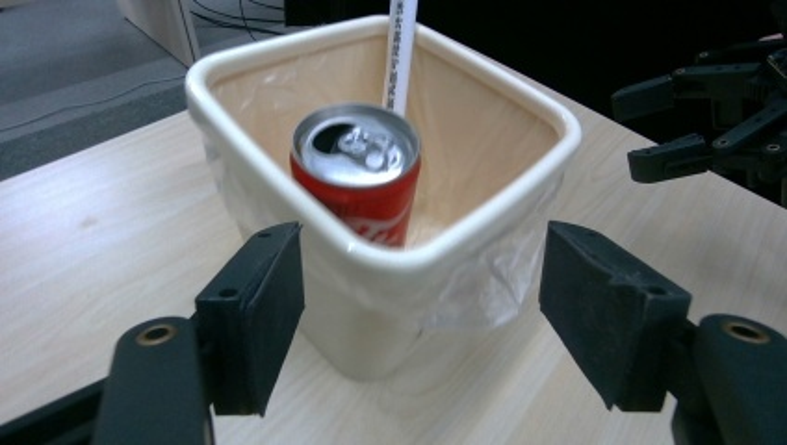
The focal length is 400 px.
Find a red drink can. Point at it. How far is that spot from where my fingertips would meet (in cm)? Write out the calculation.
Where the fingertips would meet: at (427, 249), depth ≈ 11.4 cm
Red drink can: at (357, 143), depth ≈ 17.2 cm
Ahead = object depth - fingertip depth = 17.2 - 11.4 = 5.8 cm
Right of the fingertips ≈ -2.5 cm
Down from the fingertips ≈ -4.1 cm
Straight-line distance = √(ahead² + right² + down²) = √(5.8² + (-2.5)² + (-4.1)²) = 7.5 cm
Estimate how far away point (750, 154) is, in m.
0.225
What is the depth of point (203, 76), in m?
0.191
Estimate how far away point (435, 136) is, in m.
0.291
